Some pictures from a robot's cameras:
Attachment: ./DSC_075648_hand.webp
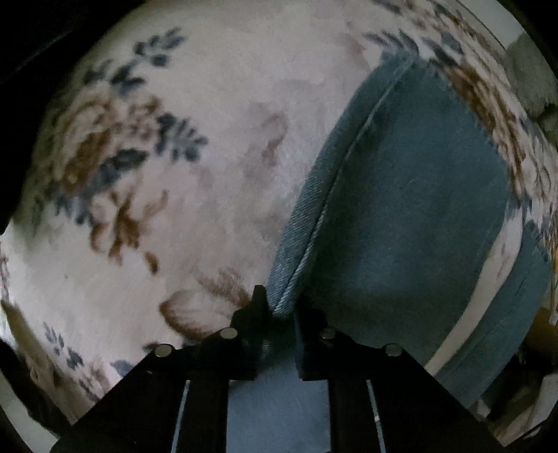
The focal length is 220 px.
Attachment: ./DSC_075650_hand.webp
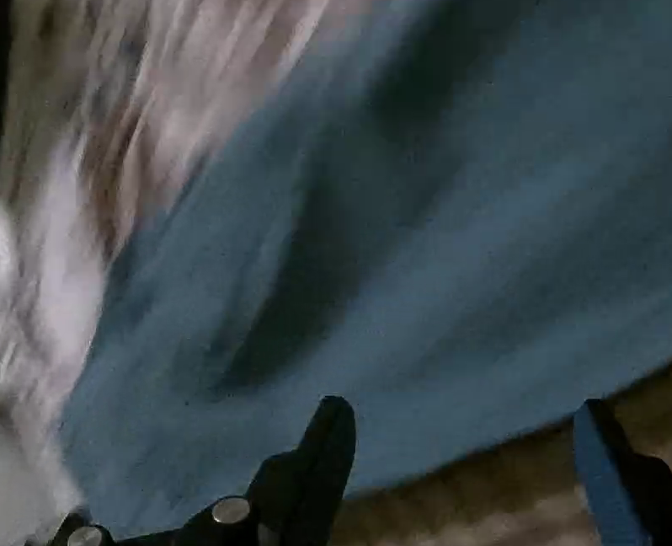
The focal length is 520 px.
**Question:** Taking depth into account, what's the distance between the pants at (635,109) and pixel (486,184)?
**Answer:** 4.5 cm

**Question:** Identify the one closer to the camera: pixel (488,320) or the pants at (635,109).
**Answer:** the pants at (635,109)

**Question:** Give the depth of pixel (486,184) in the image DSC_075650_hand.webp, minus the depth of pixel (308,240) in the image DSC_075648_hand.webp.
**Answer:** 3.7 cm

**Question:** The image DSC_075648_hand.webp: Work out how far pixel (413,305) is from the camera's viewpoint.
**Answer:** 10.6 cm

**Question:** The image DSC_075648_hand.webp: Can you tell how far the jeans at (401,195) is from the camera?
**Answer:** 10.0 cm

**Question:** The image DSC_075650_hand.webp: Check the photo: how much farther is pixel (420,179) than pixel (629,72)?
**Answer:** 4.3 cm

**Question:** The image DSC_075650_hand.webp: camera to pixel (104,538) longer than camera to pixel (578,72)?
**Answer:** no

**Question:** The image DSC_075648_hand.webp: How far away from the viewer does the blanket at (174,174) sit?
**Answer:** 11.2 cm

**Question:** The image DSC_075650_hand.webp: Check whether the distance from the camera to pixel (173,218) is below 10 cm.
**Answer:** no

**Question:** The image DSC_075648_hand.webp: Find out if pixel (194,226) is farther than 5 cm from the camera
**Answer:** yes

